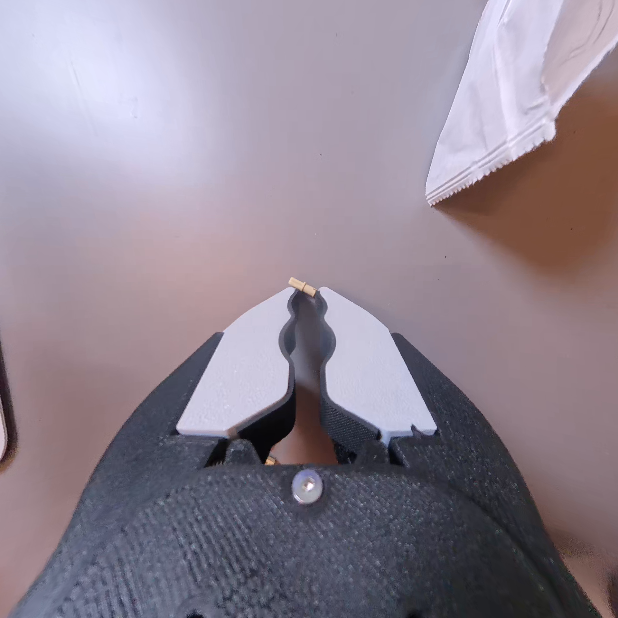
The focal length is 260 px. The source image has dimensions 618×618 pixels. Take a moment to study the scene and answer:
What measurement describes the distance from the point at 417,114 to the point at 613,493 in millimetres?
260

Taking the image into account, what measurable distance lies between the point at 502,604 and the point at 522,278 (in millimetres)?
155

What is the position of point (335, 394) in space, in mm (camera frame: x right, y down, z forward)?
(7, 24, 73)

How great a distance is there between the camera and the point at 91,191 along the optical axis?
0.452 ft

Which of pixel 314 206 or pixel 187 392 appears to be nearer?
pixel 187 392

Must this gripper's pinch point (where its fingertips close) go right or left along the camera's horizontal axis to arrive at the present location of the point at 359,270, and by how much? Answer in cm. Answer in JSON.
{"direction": "right", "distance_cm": 2.8}

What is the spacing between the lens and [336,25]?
12.7cm

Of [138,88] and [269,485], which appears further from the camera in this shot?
[138,88]

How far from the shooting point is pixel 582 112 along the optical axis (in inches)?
5.26

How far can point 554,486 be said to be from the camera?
164 mm

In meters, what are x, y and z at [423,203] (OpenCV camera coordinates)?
(0.062, -0.057, 0.140)

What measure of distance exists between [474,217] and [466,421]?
0.120 metres

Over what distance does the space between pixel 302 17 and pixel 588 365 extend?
245mm

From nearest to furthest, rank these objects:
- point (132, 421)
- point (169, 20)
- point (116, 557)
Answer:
1. point (116, 557)
2. point (132, 421)
3. point (169, 20)

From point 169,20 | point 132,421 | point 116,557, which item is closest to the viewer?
point 116,557

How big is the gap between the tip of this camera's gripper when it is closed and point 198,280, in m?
0.062

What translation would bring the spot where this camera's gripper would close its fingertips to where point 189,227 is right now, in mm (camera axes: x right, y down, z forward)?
(-65, -36, -3)

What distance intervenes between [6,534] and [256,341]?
0.764 ft

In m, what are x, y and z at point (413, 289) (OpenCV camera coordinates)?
(0.059, -0.011, 0.147)

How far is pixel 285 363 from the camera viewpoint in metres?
0.082

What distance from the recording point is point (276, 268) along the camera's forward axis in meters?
0.145

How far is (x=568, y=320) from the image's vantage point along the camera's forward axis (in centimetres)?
14.9

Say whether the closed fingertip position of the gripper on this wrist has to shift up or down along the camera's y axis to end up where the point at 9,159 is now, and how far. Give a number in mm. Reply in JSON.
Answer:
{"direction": "up", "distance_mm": 69}

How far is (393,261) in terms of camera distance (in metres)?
0.145

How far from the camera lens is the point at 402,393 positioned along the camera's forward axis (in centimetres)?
7.3

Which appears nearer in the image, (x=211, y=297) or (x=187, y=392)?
(x=187, y=392)

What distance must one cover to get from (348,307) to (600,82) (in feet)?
0.574
